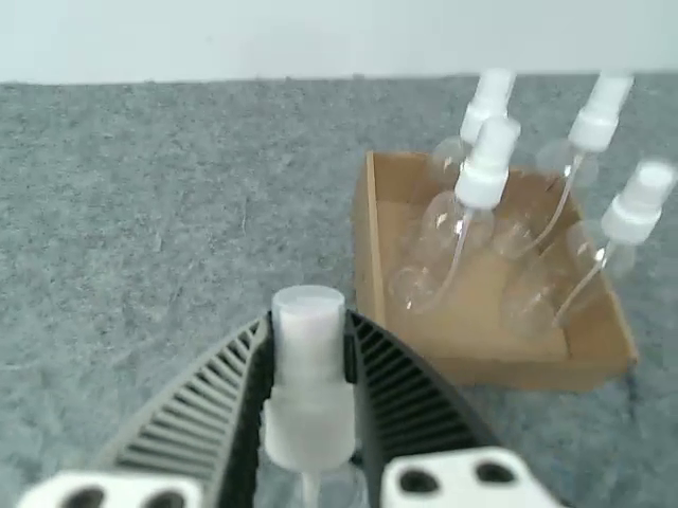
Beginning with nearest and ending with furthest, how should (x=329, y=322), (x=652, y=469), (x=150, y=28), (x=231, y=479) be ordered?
1. (x=231, y=479)
2. (x=329, y=322)
3. (x=652, y=469)
4. (x=150, y=28)

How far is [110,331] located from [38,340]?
0.137 ft

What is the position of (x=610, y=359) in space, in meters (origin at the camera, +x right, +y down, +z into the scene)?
(0.161, 0.059, 0.284)

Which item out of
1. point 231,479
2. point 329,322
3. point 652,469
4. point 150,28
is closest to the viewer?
point 231,479

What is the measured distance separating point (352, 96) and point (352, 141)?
60 mm

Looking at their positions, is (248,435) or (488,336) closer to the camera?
(248,435)

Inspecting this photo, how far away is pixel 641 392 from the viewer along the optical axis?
1.029ft

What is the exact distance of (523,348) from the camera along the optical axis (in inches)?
12.79

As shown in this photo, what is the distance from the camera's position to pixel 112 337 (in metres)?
0.304

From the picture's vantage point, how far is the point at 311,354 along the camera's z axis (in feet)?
0.406

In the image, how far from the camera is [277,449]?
13.5 centimetres

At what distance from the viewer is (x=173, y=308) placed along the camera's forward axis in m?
0.317

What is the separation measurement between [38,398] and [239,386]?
0.799ft

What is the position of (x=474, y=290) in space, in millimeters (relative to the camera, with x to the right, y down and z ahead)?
(96, 22, 340)

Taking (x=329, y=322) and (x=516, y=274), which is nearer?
(x=329, y=322)

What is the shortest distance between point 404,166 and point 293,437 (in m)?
0.261

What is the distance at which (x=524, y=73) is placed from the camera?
20.00 inches

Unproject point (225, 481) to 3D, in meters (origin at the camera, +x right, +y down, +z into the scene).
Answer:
(-0.018, 0.035, 0.076)

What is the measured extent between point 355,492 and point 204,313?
0.476 feet

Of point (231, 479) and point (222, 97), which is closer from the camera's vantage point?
point (231, 479)

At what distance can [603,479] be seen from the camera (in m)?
0.280

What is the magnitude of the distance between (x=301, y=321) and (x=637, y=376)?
295 mm

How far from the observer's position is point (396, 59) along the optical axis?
0.477m
